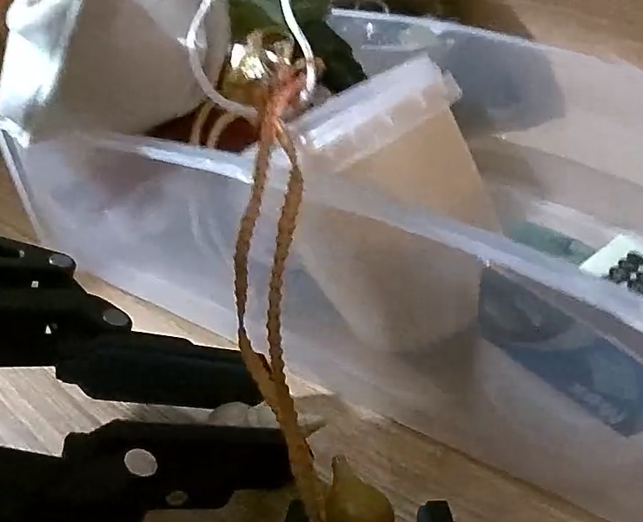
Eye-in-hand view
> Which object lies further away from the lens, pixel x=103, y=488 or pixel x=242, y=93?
Pixel x=242, y=93
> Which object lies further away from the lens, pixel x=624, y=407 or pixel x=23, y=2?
Pixel x=23, y=2
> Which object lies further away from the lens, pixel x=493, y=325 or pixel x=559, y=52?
Pixel x=559, y=52
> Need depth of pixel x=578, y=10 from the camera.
Approximately 27.7 cm
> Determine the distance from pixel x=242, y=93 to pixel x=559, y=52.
Approximately 13.3 cm
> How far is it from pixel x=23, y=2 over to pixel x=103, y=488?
Approximately 13.1 cm
